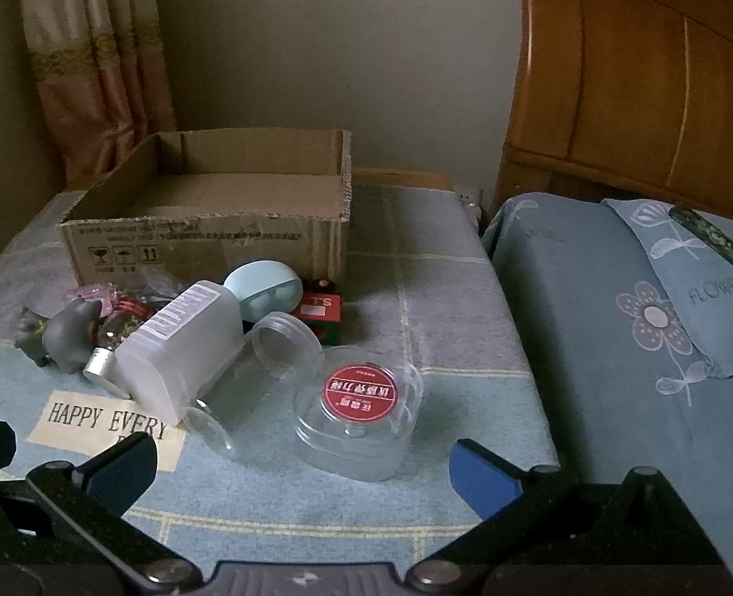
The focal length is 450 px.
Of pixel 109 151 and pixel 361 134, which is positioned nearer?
pixel 109 151

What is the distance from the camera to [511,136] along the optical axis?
0.82m

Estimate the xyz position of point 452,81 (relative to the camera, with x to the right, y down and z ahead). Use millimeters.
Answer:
(201, -478, 916)

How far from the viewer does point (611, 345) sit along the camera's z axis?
536 millimetres

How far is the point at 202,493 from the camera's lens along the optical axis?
0.24 m

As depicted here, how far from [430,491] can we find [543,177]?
75.0 centimetres

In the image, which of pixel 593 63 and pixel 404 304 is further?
pixel 593 63

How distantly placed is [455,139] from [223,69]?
1.803 ft

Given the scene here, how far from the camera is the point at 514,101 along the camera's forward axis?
80.8 cm

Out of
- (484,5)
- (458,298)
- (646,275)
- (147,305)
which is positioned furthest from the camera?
(484,5)

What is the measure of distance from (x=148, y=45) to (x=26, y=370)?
672mm

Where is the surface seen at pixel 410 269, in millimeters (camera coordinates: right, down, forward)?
(42, -27, 437)

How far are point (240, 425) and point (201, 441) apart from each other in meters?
0.03

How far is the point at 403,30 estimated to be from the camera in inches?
33.47

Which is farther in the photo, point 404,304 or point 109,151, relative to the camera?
point 109,151

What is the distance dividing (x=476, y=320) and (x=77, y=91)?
723 mm

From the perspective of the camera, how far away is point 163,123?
0.79 meters

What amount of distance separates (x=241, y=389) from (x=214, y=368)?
24 mm

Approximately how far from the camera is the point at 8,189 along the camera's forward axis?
0.59m

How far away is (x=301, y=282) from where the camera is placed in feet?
1.11

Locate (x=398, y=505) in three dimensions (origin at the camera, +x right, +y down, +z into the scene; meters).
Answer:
(0.022, 0.122, 0.250)

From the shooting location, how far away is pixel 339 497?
0.822ft

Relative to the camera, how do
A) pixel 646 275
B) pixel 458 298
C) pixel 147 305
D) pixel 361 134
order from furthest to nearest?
1. pixel 361 134
2. pixel 646 275
3. pixel 458 298
4. pixel 147 305
